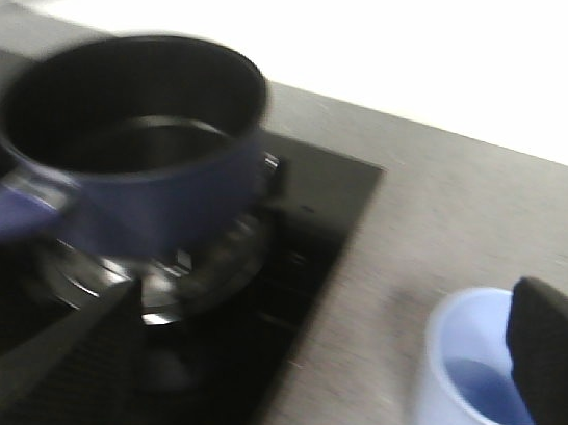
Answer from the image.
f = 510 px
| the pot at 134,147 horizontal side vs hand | Left. |
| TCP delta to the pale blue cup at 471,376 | 3 in right, 6 in down and 6 in forward. |
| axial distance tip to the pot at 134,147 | 11 in. |
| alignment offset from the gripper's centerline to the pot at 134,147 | 6 in left and 2 in down. |
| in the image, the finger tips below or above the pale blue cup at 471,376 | Above. |
